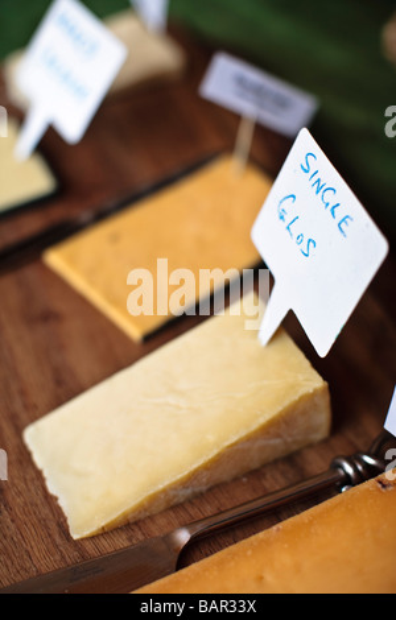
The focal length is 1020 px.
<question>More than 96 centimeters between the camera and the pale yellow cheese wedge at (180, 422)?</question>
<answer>no</answer>
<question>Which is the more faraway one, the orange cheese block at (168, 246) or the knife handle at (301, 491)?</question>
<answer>The orange cheese block is farther.</answer>
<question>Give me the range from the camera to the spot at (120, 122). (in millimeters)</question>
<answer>593 millimeters or so.</answer>
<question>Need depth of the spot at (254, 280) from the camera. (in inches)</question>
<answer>The depth is 19.2 inches.</answer>
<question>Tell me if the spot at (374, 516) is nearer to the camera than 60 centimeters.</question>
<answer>yes</answer>
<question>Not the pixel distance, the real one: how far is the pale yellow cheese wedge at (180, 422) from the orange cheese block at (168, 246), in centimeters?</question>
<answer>12.1 centimeters</answer>
